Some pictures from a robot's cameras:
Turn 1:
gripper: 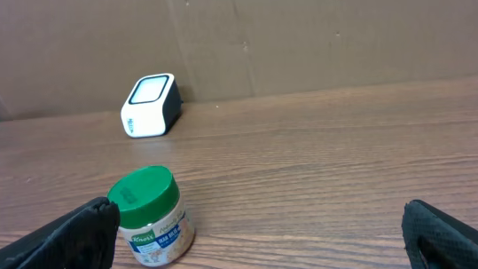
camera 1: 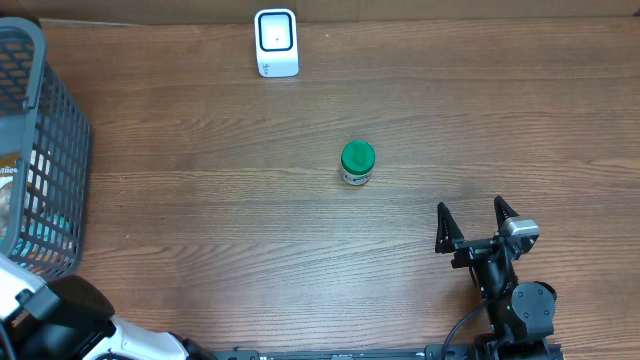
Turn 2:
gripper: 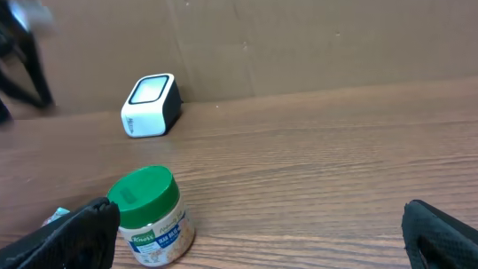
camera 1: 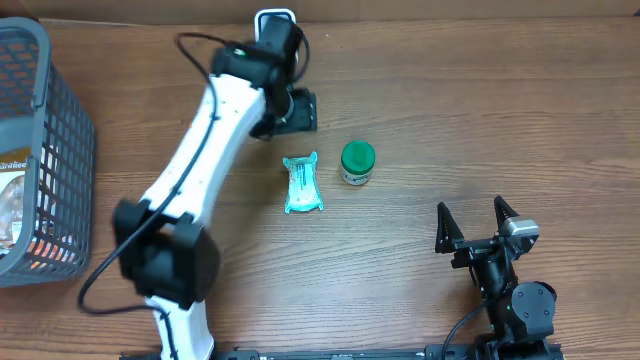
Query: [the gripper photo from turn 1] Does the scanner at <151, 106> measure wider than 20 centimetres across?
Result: No.
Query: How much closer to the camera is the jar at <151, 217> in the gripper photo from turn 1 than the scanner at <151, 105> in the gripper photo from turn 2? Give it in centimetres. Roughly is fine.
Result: 28
